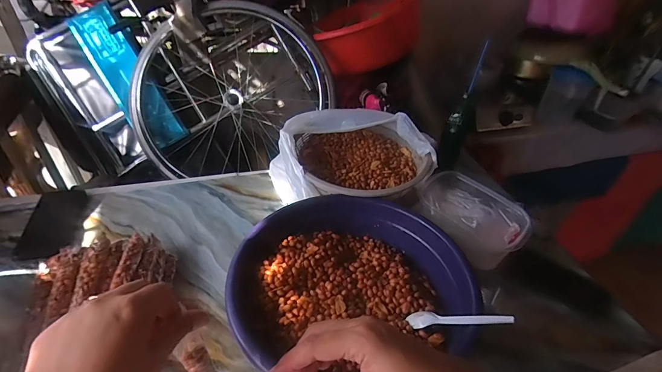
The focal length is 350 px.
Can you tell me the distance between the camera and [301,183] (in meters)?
0.650

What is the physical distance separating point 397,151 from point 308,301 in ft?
1.391

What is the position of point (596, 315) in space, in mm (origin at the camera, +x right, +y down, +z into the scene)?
(428, 209, 563)

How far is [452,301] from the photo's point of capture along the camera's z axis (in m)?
0.519

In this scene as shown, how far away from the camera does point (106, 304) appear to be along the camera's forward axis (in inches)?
9.14

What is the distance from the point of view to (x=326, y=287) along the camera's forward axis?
0.524 metres

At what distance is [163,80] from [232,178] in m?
0.447

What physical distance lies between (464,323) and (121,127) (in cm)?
100.6

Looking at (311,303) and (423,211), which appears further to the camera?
(423,211)

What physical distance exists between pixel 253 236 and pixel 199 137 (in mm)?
565

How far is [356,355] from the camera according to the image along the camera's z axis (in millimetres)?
270

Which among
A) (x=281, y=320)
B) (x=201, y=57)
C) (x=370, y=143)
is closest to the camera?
(x=281, y=320)

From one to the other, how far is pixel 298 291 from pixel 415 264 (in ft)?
0.694

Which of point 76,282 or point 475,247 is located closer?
point 76,282

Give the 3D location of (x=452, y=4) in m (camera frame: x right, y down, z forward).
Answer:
(0.544, -0.811, 1.560)

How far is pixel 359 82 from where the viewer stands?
1024 mm

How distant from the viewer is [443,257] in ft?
1.805

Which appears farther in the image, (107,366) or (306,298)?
(306,298)

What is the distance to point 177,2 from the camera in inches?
36.42

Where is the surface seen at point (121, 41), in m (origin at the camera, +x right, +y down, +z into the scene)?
(-0.565, -0.390, 0.942)

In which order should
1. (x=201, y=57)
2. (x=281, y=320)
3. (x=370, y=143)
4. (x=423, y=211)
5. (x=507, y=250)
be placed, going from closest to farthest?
1. (x=281, y=320)
2. (x=507, y=250)
3. (x=423, y=211)
4. (x=370, y=143)
5. (x=201, y=57)

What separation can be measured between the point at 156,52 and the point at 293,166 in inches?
24.49

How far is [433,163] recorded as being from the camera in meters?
0.701
